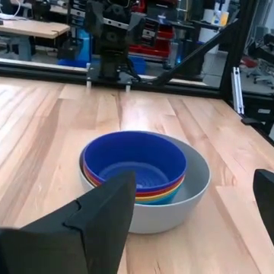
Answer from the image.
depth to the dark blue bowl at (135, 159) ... 13 inches
